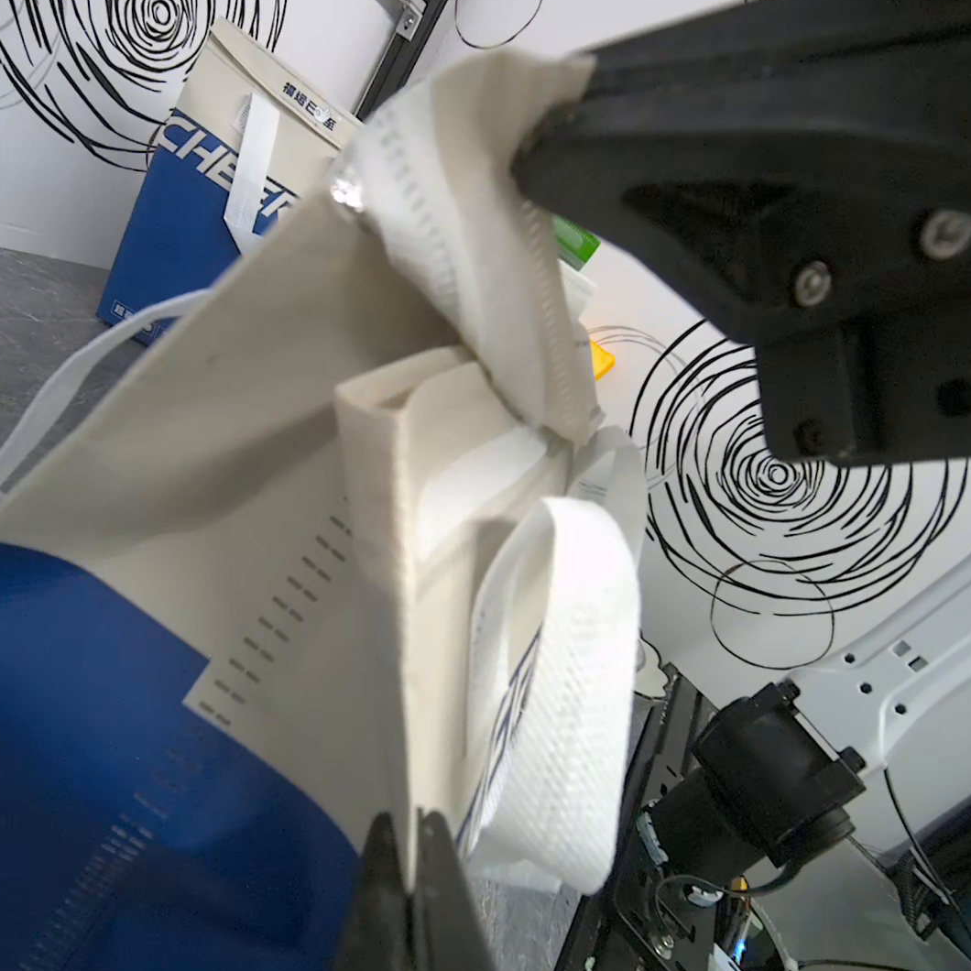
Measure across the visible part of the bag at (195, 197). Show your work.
True span ≈ 26.6 cm
Opposite edges: (105, 319), (291, 70)
Span in pixels = √((291 - 105)² + (319 - 70)²) = 311 px
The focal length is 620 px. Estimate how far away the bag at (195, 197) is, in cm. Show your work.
Depth = focal length · true span / span in pixels = 620 · 26.6 / 311 = 53.0 cm
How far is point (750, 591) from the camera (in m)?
0.70
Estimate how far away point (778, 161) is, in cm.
8.0
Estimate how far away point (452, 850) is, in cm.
8.3
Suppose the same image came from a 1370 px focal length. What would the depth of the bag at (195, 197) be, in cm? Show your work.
Depth = focal length · true span / span in pixels = 1370 · 26.6 / 311 = 117.2 cm
